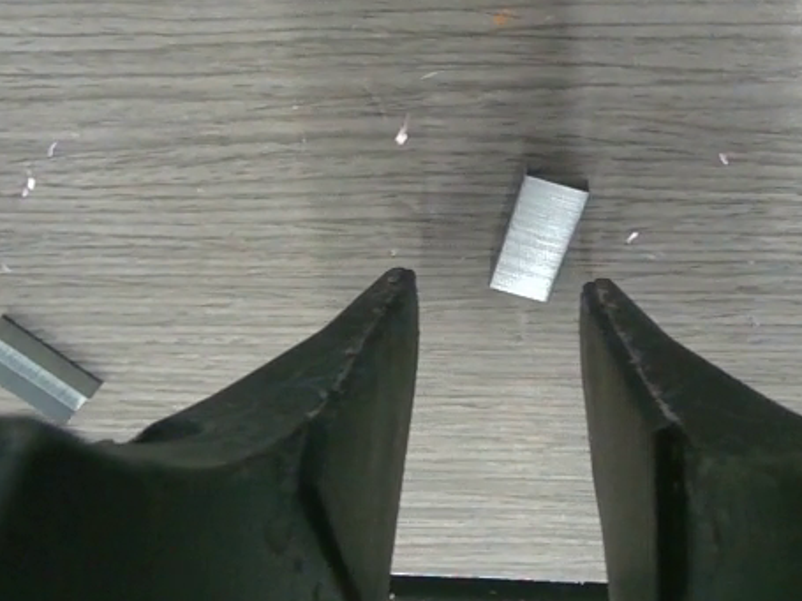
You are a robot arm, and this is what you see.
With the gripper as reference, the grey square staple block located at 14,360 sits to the left.
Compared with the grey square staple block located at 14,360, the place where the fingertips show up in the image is higher.
